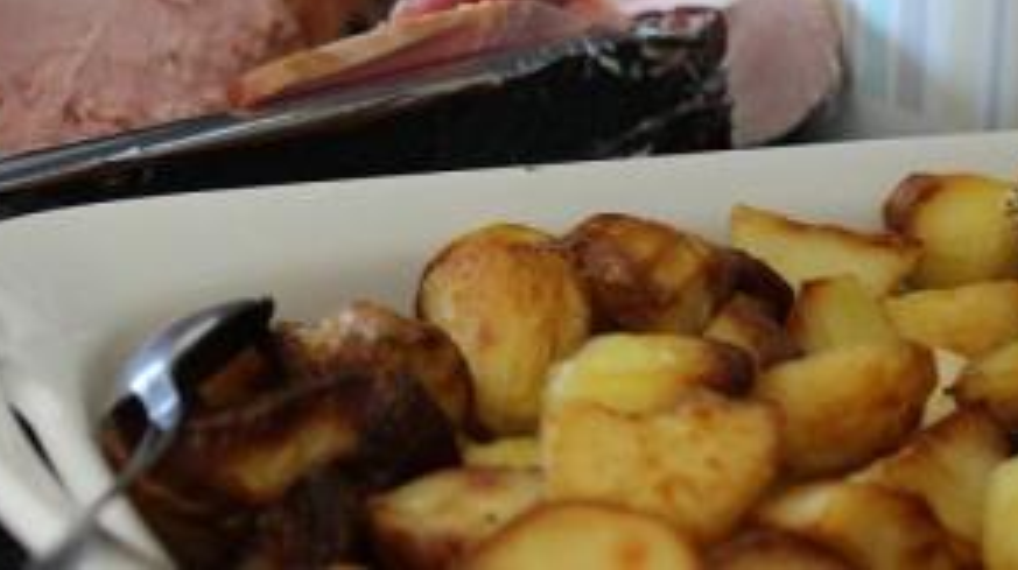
Check whether the roast potato near (666, 459) lies at a greater depth than the surface at (411, 43). Yes or no?
=> no
How much distance separates the camera from the crispy potato near (309, 438)?
=> approximately 94.0 centimetres
Distance of the crispy potato near (309, 438) relative to the roast potato near (666, 459)?
=> approximately 6.7 centimetres
distance camera the surface at (648, 36)
=> approximately 115.2 centimetres
Range to the surface at (495, 389)?
=> approximately 97.6 centimetres
Depth of the surface at (323, 103) from the viewer?
=> approximately 111.8 centimetres
